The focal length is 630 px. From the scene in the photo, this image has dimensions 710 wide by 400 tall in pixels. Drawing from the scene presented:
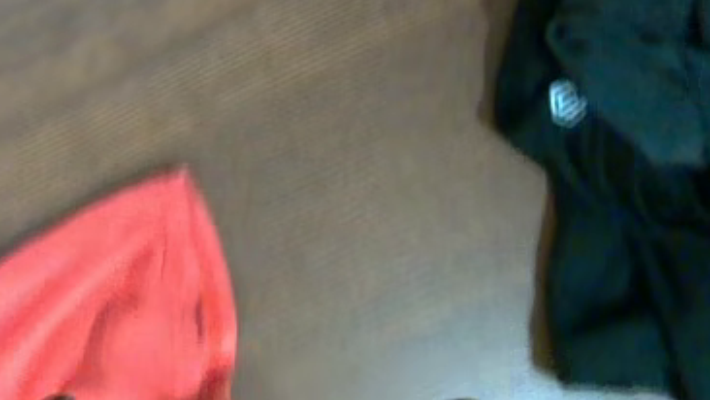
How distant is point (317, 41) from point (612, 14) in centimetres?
14.3

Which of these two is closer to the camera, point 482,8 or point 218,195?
point 218,195

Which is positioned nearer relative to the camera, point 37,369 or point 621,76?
point 37,369

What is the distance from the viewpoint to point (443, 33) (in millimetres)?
347

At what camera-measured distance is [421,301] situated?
33.3 cm

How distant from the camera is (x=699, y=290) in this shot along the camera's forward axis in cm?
34.4

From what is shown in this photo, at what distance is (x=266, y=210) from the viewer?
12.69 inches

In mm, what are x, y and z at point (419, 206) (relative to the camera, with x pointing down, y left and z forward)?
(4, -32, 337)

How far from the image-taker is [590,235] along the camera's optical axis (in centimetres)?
34.4

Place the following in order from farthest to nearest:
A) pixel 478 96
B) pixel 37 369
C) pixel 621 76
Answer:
pixel 478 96 → pixel 621 76 → pixel 37 369

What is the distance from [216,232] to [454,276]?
125 mm

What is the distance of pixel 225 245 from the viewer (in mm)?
317

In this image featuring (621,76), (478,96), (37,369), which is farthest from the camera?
(478,96)

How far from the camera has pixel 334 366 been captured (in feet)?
1.06

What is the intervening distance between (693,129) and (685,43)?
0.04 metres

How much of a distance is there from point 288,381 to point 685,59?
0.25 m

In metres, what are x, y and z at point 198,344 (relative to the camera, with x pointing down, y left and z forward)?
(0.073, 0.079, 0.309)

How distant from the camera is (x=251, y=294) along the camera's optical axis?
31.7 cm

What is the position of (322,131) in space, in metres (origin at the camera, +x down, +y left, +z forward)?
(-0.036, 0.018, 0.331)

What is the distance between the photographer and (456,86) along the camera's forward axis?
346 mm

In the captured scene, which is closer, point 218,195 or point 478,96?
point 218,195

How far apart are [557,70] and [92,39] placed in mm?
238

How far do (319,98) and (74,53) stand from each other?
0.427ft
